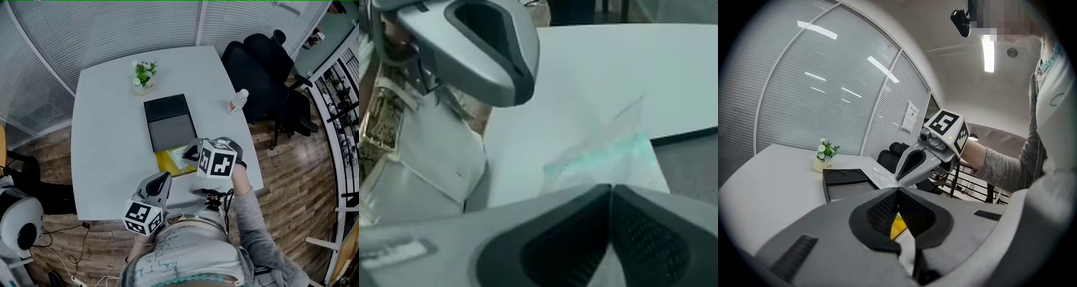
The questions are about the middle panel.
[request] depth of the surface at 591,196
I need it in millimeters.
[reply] It's roughly 103 millimeters from the lens.
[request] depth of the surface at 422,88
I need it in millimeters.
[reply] It's roughly 204 millimeters from the lens.
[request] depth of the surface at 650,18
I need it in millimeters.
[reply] It's roughly 1792 millimeters from the lens.
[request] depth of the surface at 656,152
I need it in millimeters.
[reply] It's roughly 261 millimeters from the lens.
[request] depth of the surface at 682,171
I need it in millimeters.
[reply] It's roughly 236 millimeters from the lens.
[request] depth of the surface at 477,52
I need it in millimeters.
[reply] It's roughly 120 millimeters from the lens.
